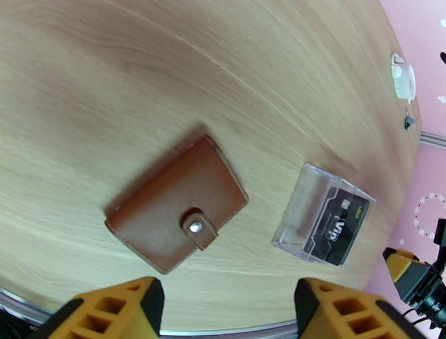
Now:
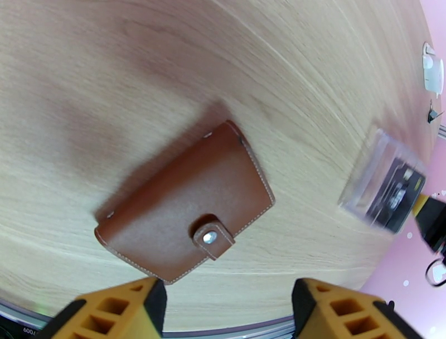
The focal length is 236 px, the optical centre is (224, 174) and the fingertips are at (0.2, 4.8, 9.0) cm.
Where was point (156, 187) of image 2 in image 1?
[153, 185]
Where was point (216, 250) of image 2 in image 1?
[202, 239]
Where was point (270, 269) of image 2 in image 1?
[256, 269]
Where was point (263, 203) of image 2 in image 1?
[238, 200]
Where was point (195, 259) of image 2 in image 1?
[185, 249]
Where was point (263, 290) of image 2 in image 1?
[252, 290]
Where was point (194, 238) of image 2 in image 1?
[183, 227]
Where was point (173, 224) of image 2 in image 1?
[166, 216]
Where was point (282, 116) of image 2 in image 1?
[250, 131]
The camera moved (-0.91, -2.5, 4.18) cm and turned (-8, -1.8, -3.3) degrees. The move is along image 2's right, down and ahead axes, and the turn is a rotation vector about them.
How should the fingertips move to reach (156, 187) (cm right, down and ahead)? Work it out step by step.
Same point in image 1: (153, 185)
Lens distortion: small
With the camera's turn undone = (153, 185) rotated by (8, 1.8, 3.3) degrees = (161, 148)
Disparity in y = 148 - 187 = -39 px
Pixels from centre = 148 - 174 = -26 px
Depth = (focal length * move down - pixels from centre * move ahead) / disparity = (236 * (-2.5) - (-26) * 4.18) / (-39) = (-590 - (-108.68)) / (-39) = -481.32 / (-39) = 12.3 cm
Right of the camera ≈ -3.7 cm
Down from the camera ≈ 0.7 cm
From the fingertips = (right, down, depth) - fingertips = (-3.7, 0.7, 12.3) - (0.2, 4.8, 9.0) = (-3.9, -4.1, 3.3) cm
Would the fingertips close on that exact spot? no
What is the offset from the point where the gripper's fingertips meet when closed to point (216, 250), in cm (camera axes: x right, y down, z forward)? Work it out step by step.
Same point in image 1: (202, 239)
Lens distortion: small
With the camera's turn undone = (202, 239) rotated by (8, 1.8, 3.3) degrees = (207, 203)
Disparity in y = 203 - 250 = -47 px
Pixels from centre = 203 - 174 = 29 px
Depth = (focal length * move down - pixels from centre * move ahead) / disparity = (236 * (-2.5) - 29 * 4.18) / (-47) = (-590 - 121.22) / (-47) = -711.22 / (-47) = 15.1 cm
Right of the camera = (x - centre x) * depth / focal length = (216 - 224) * 15.1 / 236 = -0.5 cm
Down from the camera = (y - centre y) * depth / focal length = (250 - 174) * 15.1 / 236 = 4.9 cm
From the fingertips = (right, down, depth) - fingertips = (-0.5, 4.9, 15.1) - (0.2, 4.8, 9.0) = (-0.7, 0.1, 6.1) cm
Would the fingertips close on that exact spot? no
